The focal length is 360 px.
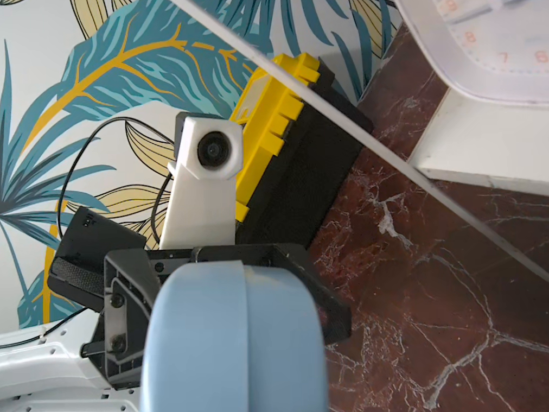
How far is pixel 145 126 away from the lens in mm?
634

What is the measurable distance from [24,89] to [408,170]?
0.604 m

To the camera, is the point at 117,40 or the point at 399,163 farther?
the point at 117,40

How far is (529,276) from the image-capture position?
31.3 centimetres

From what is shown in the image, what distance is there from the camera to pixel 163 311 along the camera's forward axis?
0.261 feet

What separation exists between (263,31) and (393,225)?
1.369 ft

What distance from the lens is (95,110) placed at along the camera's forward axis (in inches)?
23.63

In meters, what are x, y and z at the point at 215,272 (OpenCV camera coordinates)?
(-0.015, 0.016, 0.090)

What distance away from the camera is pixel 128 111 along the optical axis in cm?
62.0

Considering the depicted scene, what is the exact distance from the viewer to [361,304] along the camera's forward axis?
445 millimetres

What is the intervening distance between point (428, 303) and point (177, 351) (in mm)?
348

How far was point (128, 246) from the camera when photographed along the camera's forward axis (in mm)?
273

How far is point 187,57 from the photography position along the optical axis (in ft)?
2.106

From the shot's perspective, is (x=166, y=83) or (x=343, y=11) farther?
(x=343, y=11)

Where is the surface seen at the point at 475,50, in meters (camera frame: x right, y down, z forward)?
(0.089, -0.064, 0.184)

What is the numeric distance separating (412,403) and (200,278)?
32.2 cm

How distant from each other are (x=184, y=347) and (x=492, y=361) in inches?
12.09

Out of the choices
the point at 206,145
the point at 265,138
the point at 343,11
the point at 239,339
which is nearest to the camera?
the point at 239,339

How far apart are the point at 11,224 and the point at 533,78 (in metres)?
0.701

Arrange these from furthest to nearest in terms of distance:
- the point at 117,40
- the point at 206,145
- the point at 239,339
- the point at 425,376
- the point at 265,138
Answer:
1. the point at 117,40
2. the point at 265,138
3. the point at 425,376
4. the point at 206,145
5. the point at 239,339

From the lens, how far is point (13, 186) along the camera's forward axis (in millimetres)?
573

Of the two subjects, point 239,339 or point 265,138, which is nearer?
point 239,339

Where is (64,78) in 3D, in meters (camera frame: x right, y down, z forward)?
(-0.347, -0.194, 0.575)
